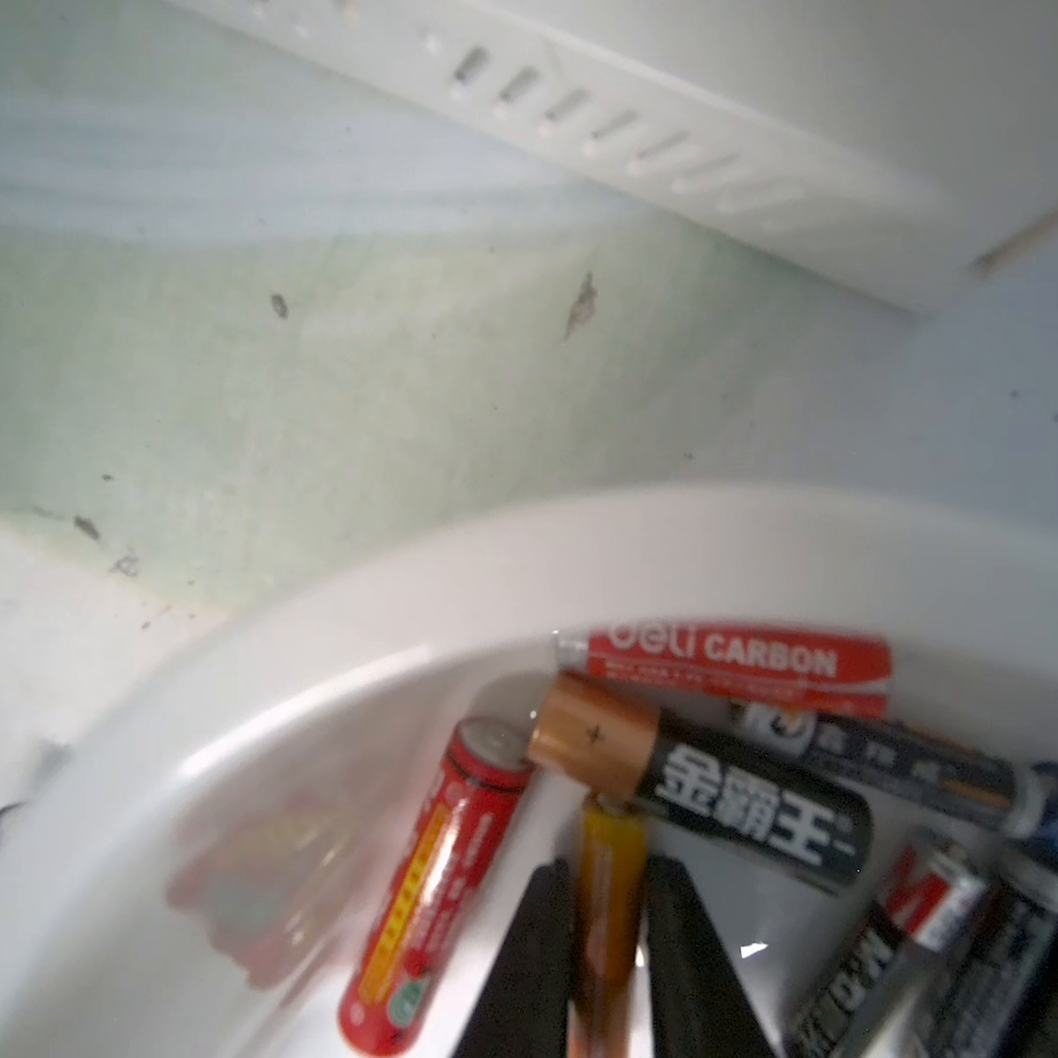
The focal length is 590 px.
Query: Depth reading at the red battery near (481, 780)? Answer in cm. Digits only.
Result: 8.3
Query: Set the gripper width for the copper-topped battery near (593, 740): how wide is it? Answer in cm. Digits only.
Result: 1.6
